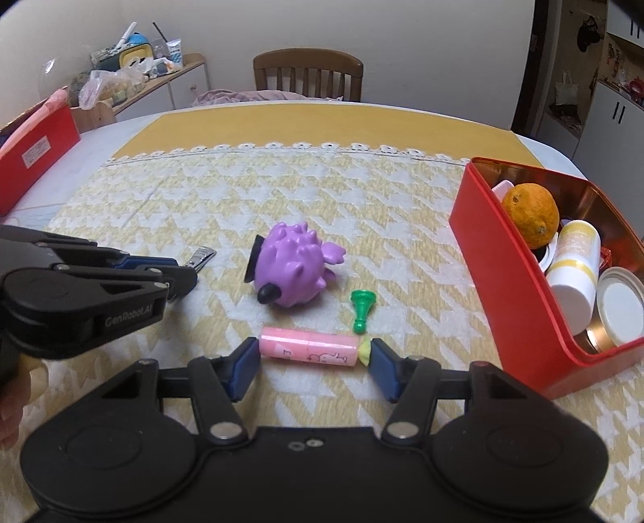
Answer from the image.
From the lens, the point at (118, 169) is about 14 inches away.
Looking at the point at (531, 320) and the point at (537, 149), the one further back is the point at (537, 149).
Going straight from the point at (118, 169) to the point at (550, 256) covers 20 inches.
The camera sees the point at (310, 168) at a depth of 12 inches.
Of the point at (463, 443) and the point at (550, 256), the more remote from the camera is the point at (550, 256).
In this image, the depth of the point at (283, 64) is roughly 35 inches.
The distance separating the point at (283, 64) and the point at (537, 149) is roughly 36 inches.
